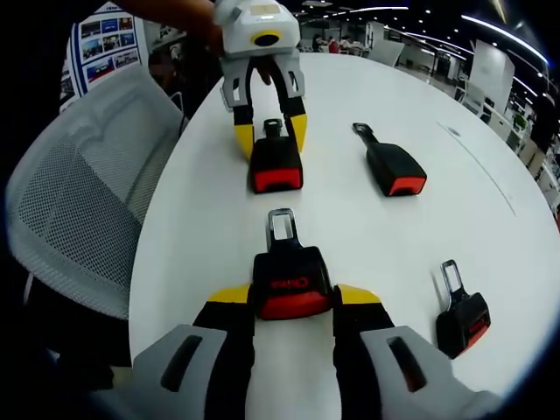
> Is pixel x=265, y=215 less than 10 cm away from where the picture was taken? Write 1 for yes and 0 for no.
0
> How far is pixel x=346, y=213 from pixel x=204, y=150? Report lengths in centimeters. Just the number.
21
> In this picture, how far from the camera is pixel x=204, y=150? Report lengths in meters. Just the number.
0.25
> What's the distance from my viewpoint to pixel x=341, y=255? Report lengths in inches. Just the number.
6
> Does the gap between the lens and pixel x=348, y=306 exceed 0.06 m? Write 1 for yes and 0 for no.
1
